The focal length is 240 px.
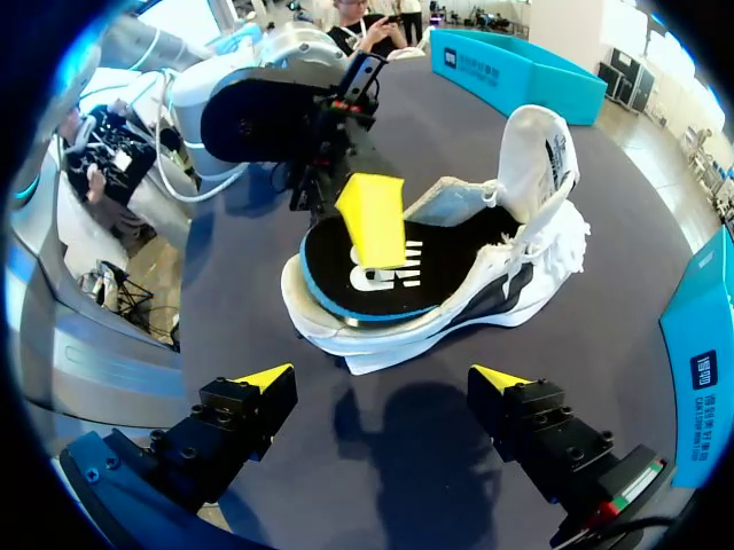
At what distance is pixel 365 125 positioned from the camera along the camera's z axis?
0.129 m

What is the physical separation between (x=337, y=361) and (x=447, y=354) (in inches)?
4.00

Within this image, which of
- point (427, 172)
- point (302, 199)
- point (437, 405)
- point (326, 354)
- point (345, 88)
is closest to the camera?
point (345, 88)

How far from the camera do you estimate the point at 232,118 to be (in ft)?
0.327

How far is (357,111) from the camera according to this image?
0.119 meters

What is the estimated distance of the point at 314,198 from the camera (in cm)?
15.1

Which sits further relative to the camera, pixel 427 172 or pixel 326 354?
pixel 427 172

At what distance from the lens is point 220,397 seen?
0.210ft

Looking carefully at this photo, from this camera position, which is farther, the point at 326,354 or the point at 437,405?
the point at 326,354

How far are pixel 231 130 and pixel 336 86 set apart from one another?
0.238 feet

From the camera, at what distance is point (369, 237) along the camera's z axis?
10.4 cm

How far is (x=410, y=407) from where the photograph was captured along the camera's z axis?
190 millimetres

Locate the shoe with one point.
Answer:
(516,262)

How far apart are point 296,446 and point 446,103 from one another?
594mm

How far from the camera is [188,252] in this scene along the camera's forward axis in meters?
0.310

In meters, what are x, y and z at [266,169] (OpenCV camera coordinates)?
(-0.205, -0.199, 0.357)

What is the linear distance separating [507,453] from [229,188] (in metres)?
0.498

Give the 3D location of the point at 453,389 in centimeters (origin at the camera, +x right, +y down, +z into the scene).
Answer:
(6.2, 9.4, 19.1)
